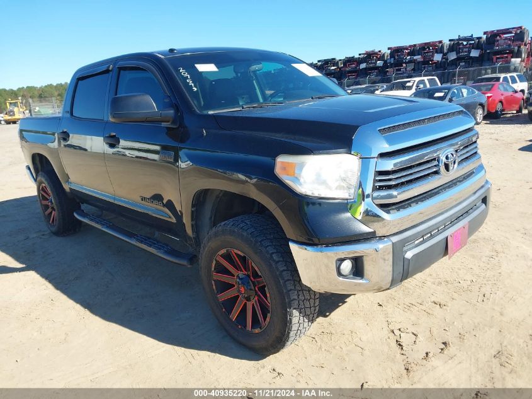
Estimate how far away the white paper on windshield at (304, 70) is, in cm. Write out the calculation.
Opposite edges: (291, 64), (322, 75)
Physical size ≈ 30.9 cm
Apparent size = √((322 - 291)² + (75 - 64)²) = 33 px
Focal length ≈ 410 px
Distance from the camera = focal length × physical size / apparent size = 410 × 30.9 / 33 = 383.9 cm
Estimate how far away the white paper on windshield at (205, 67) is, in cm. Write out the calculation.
Opposite edges: (196, 68), (217, 67)
Physical size ≈ 16.3 cm
Apparent size = √((217 - 196)² + (68 - 67)²) = 21 px
Distance from the camera = focal length × physical size / apparent size = 410 × 16.3 / 21 = 318.2 cm
